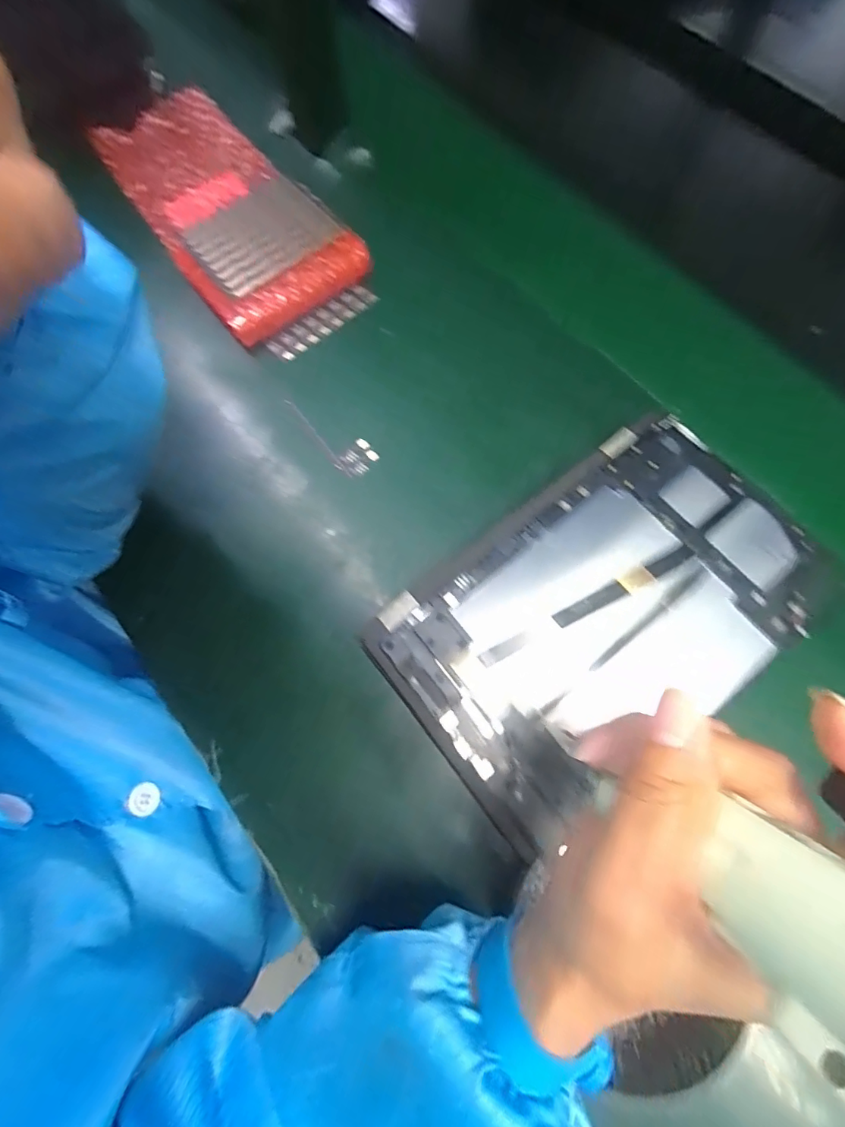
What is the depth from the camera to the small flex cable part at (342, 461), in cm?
35.6
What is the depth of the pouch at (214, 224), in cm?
42.6
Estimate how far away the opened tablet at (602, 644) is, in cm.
28.6
